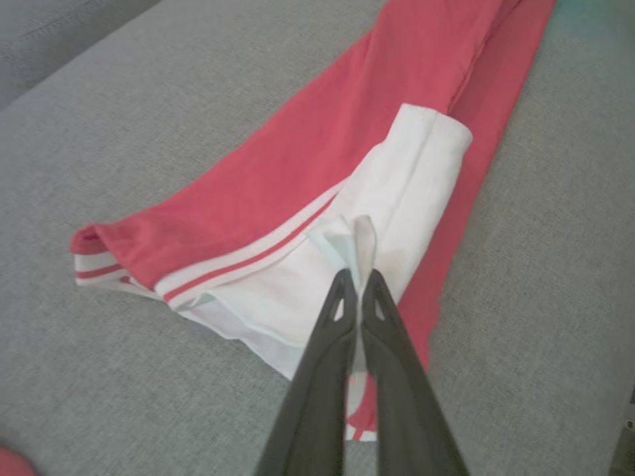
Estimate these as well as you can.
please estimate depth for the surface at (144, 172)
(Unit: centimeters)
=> Roughly 20.8 cm.
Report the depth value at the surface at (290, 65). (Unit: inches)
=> Roughly 9.4 in.
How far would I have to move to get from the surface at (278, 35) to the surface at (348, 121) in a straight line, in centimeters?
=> Roughly 11.4 cm.
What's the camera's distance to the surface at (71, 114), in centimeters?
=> Roughly 24.1 cm.
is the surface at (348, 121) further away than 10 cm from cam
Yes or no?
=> Yes.
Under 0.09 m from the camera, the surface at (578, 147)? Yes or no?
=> No.
